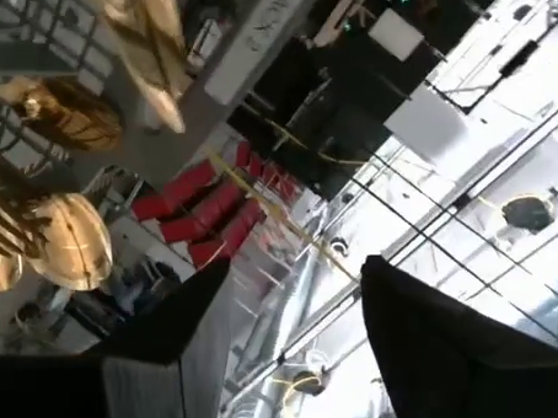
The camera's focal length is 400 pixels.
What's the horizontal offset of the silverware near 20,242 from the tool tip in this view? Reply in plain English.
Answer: Taken left-right from the claw, the silverware near 20,242 is located 108 mm to the left.
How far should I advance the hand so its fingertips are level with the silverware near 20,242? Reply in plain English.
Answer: Ignoring sideways offset, the silverware near 20,242 is ahead of the fingertips along the tool axis by 51 mm.
